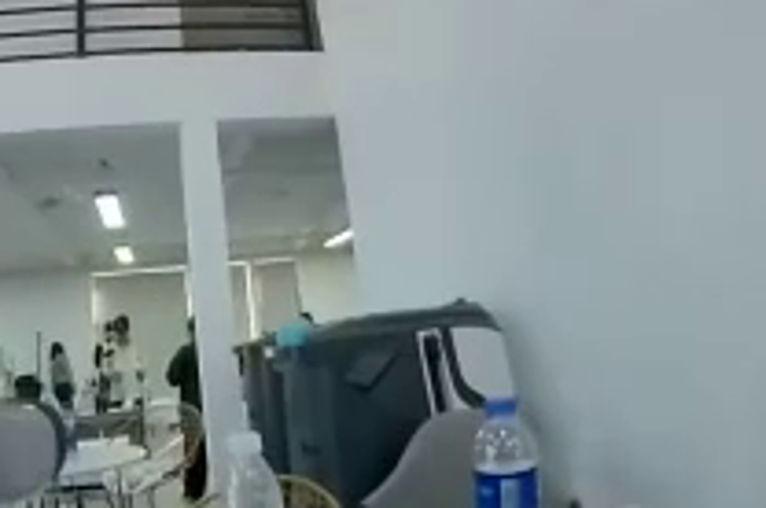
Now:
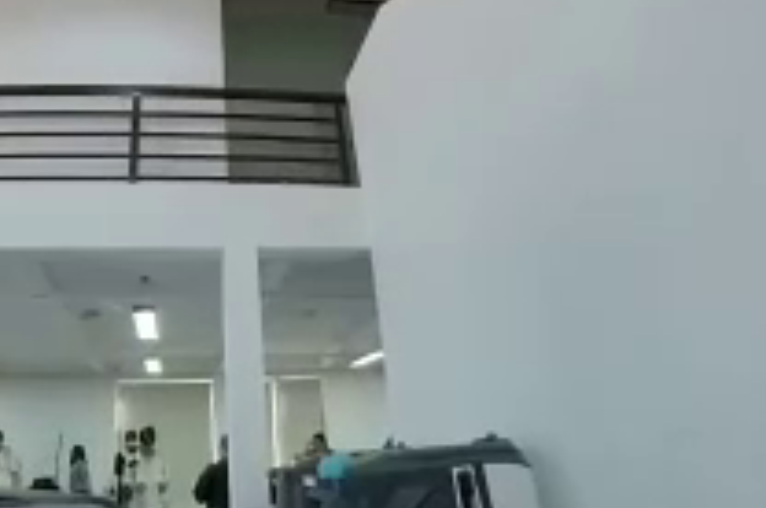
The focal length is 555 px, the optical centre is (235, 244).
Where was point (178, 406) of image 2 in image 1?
[152, 295]
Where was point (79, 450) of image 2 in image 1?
[58, 346]
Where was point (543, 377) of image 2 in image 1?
[515, 236]
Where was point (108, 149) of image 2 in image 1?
[53, 24]
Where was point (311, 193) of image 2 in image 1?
[271, 59]
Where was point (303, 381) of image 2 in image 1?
[277, 263]
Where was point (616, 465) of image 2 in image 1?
[594, 328]
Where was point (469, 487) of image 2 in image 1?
[436, 352]
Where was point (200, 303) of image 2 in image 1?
[163, 184]
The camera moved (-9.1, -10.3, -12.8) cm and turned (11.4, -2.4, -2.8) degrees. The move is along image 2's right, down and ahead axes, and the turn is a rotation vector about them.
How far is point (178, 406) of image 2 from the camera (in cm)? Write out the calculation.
Match in image 1: (152, 295)
Lens distortion: small
Corrected for the turn = (152, 295) rotated by (-11.4, 2.4, 2.8) degrees = (168, 406)
Shift in x = 168 - 178 = -10 px
Pixels from centre = 168 - 235 = -67 px
Depth = (focal length * move right - pixels from centre * move ahead) / shift = (555 * (-9.1) - (-67) * (-12.8)) / (-10) = (-5050.5 - 857.6) / (-10) = -5908.1 / (-10) = 590.8 cm
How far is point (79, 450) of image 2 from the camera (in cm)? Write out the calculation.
Match in image 1: (58, 346)
Lens distortion: too large to triangulate
Depth by eye: about 575.0 cm
